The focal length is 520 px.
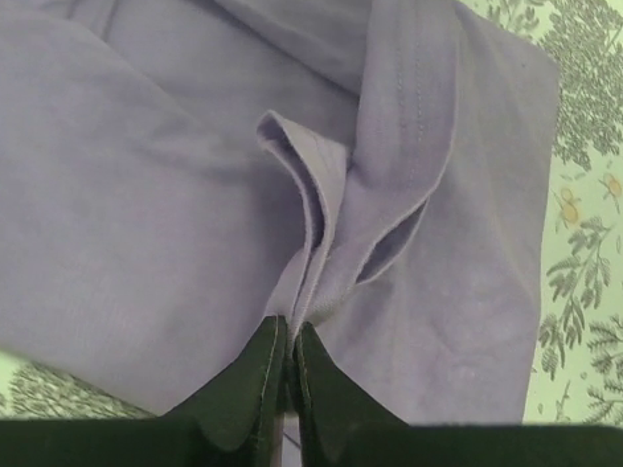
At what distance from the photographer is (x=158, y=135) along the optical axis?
202mm

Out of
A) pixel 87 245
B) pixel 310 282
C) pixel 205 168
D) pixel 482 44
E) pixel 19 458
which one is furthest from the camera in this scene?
pixel 482 44

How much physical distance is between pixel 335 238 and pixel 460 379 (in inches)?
3.85

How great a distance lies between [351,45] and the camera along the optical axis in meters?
0.25

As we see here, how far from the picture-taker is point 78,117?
19.4 cm

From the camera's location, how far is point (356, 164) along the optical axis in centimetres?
18.6

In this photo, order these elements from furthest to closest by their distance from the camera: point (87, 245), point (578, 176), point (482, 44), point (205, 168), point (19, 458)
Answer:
point (578, 176) → point (482, 44) → point (205, 168) → point (87, 245) → point (19, 458)

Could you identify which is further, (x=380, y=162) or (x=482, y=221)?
(x=482, y=221)

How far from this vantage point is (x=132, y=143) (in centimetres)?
19.9

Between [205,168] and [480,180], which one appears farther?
[480,180]

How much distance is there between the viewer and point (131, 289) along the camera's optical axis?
18.2 cm

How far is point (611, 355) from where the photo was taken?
275 mm

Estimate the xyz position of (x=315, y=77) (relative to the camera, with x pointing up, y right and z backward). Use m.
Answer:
(0.072, 0.002, -0.247)

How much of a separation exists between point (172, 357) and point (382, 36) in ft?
0.46

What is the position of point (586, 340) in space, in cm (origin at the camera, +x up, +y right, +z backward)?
(-5.6, 14.4, -27.1)

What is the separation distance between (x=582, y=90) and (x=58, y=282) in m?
0.32

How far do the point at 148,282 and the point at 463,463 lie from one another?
16.8 centimetres

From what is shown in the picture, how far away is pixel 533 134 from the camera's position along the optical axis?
28.6cm

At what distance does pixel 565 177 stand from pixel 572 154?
0.063ft

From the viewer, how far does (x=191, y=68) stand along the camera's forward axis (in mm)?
223

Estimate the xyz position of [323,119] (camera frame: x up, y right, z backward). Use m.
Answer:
(0.052, 0.005, -0.242)

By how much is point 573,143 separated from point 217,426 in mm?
309

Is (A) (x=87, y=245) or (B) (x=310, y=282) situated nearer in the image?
(B) (x=310, y=282)
